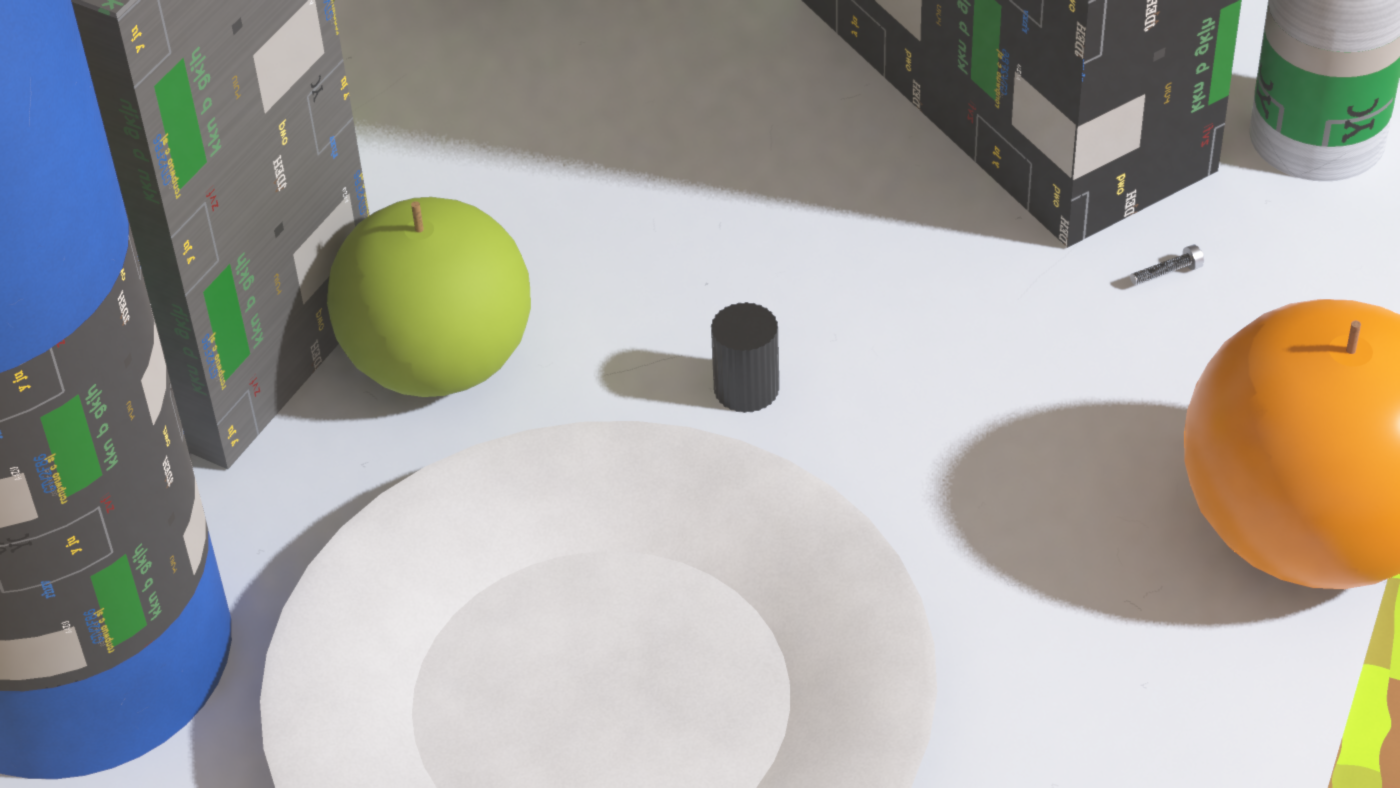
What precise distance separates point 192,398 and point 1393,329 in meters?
0.338

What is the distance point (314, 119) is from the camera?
2.610ft

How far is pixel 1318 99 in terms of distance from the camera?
0.864 m

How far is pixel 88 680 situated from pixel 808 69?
34.1 cm

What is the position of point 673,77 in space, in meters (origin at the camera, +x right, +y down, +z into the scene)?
(-0.009, -0.106, 0.934)

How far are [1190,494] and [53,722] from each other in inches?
12.77

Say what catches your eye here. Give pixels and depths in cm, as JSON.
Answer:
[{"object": "bolt", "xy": [1173, 264], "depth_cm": 85.9}]

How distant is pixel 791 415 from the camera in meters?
0.829

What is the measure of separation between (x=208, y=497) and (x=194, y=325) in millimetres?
63

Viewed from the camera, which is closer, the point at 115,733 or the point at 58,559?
the point at 58,559

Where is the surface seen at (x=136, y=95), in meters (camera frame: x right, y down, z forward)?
(-0.144, -0.076, 0.714)

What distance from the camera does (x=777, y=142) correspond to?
910 mm

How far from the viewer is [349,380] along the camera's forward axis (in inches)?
33.28

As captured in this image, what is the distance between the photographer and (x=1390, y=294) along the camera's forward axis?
2.802 ft

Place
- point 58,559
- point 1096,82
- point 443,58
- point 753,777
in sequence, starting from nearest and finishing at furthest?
point 58,559, point 753,777, point 1096,82, point 443,58

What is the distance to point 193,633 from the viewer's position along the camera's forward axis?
0.746 m

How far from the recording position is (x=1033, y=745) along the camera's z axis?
746 mm

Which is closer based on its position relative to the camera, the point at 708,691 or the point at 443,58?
the point at 708,691
